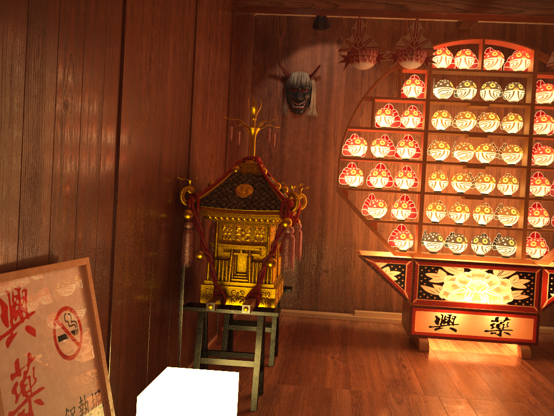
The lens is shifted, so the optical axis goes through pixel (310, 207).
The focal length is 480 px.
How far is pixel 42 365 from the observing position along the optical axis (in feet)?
3.82

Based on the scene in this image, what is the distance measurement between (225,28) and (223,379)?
2263 millimetres

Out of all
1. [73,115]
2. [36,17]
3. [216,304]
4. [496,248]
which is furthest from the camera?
[496,248]

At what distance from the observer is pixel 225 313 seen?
286 cm

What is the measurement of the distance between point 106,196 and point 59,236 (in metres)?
0.29

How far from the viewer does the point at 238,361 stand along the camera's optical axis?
2.25 m

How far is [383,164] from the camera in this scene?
3.54 m

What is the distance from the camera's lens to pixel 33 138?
1221mm

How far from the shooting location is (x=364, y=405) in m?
2.34

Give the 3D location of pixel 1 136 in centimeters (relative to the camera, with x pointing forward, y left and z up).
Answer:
(110, 71, 17)

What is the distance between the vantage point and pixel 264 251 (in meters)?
2.46

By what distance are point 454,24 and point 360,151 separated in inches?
59.8

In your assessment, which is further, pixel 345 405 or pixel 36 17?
pixel 345 405

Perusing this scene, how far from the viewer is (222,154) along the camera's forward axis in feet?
10.5

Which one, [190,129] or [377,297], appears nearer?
[190,129]

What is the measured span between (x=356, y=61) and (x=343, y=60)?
0.48 feet

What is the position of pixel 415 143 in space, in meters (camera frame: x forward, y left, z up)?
(3.52, -0.77, 0.47)

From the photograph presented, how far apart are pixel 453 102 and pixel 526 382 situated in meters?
1.88

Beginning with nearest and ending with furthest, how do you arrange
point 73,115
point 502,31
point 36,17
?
point 36,17 → point 73,115 → point 502,31

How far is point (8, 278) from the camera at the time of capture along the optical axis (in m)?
1.09

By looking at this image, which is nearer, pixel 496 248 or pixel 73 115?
pixel 73 115

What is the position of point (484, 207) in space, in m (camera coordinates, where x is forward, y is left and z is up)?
(3.40, -1.24, 0.00)

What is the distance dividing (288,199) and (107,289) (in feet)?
3.16
